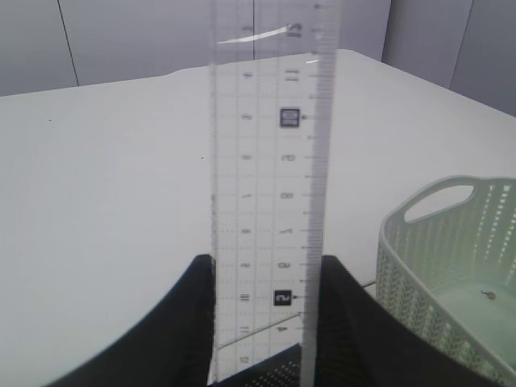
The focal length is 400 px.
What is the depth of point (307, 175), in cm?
10.3
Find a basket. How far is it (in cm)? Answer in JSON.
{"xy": [447, 266], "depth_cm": 30.6}
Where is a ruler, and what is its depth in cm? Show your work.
Location: (271, 92)
Edges: (213, 190), (325, 193)
Apparent size = sqrt((325 - 213)^2 + (193 - 190)^2) = 112 px
True size: about 3.0 cm
Distance from the camera = focal length * true size / apparent size = 400 * 3.0 / 112 = 10.7 cm
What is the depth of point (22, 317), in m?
0.292
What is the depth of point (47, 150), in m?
0.499
